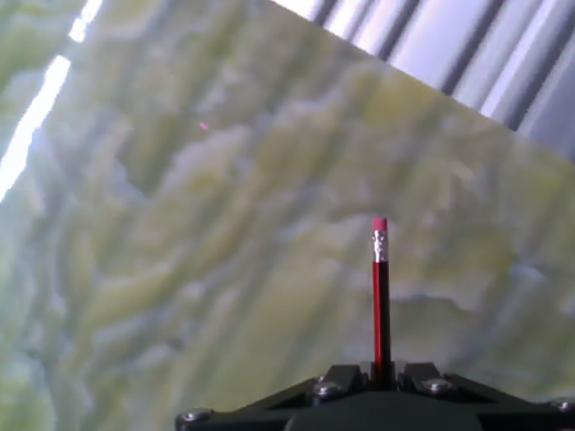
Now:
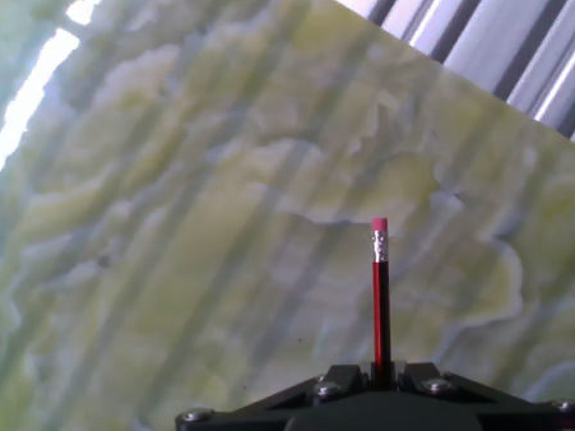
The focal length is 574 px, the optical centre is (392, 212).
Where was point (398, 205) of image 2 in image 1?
[474, 278]
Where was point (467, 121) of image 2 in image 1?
[544, 191]
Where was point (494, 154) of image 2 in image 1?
[573, 224]
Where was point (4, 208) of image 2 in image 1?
[73, 293]
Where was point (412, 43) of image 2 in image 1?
[486, 113]
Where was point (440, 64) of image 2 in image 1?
[515, 132]
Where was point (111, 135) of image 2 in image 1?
[181, 216]
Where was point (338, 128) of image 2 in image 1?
[411, 201]
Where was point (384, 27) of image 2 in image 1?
[455, 98]
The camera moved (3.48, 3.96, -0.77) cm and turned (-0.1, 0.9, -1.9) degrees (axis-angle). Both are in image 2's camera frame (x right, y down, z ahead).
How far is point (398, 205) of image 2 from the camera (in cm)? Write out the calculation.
Match in image 1: (474, 278)
Lens distortion: small
With the camera's turn undone = (474, 278) rotated by (0.1, -0.9, 1.9) degrees = (463, 279)
Disparity in y = 279 - 205 = 74 px
Pixels from centre = 279 - 212 = 67 px
Depth = (focal length · move down - pixels from centre · move ahead) / disparity = (574 · 3.96 - 67 · (-0.77)) / 74 = (2273.04 - (-51.59)) / 74 = 2324.63 / 74 = 31.4 cm
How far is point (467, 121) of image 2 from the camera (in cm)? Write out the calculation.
Match in image 1: (544, 191)
Lens distortion: small
With the camera's turn undone = (544, 191) rotated by (0.1, -0.9, 1.9) degrees = (535, 195)
Disparity in y = 195 - 121 = 74 px
Pixels from centre = 195 - 212 = -17 px
Depth = (focal length · move down - pixels from centre · move ahead) / disparity = (574 · 3.96 - (-17) · (-0.77)) / 74 = (2273.04 - 13.09) / 74 = 2259.95 / 74 = 30.5 cm
